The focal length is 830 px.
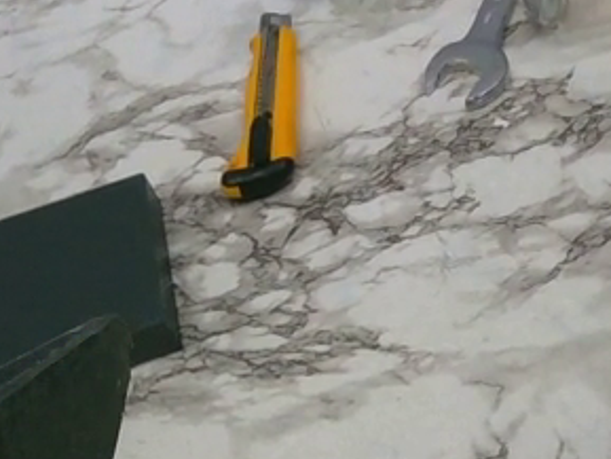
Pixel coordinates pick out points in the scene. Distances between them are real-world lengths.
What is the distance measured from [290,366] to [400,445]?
2.60 inches

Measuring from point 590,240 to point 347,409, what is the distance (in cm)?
14.1

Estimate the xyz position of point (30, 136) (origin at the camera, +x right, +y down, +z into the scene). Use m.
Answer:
(-0.167, -0.057, 0.533)

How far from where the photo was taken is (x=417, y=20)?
1.687 feet

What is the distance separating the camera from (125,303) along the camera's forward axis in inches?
15.74

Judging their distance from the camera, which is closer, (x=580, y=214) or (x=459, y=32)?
(x=580, y=214)

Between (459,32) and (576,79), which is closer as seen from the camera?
(576,79)

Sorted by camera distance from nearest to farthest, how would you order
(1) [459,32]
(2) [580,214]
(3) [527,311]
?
(3) [527,311], (2) [580,214], (1) [459,32]

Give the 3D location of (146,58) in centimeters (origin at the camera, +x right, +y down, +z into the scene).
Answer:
(-10.1, -11.1, 55.5)

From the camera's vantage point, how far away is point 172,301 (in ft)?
1.357

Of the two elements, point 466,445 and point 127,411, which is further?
point 127,411

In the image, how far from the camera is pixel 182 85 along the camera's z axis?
529 mm

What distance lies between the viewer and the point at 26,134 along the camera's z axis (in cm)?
53.5

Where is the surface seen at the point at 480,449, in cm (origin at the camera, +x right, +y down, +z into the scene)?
(7.3, 9.2, 33.8)

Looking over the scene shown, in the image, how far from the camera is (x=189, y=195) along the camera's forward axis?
0.468 metres

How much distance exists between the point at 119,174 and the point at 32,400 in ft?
1.268

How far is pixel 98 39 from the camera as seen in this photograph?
58.1 cm

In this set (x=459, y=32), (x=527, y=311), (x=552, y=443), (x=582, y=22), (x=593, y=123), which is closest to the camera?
(x=552, y=443)

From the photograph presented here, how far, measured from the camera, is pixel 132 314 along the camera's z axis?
0.394 metres

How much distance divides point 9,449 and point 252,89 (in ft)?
1.287

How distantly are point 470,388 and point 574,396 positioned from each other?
4.4 centimetres

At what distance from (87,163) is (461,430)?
0.915ft

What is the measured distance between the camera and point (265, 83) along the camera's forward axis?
48.6cm
